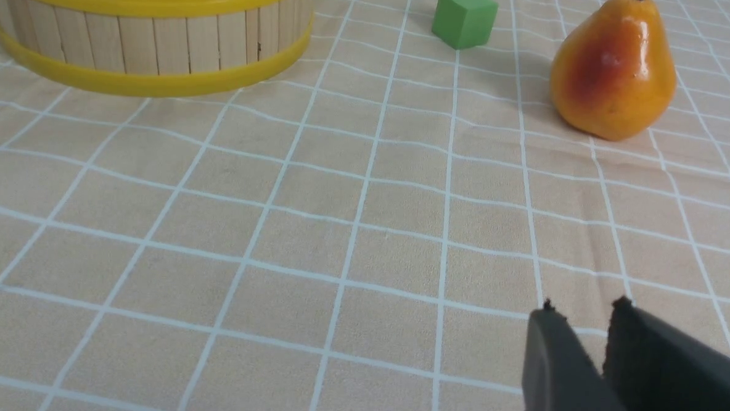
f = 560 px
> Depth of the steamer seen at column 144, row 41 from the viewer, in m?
0.331 meters
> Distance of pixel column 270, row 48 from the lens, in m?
0.379 meters
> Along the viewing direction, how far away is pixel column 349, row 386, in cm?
23.0 centimeters
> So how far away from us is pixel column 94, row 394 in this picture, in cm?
21.3 centimeters
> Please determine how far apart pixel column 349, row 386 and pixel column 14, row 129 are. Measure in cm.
23.9 centimeters
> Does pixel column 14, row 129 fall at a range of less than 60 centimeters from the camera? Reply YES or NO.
YES
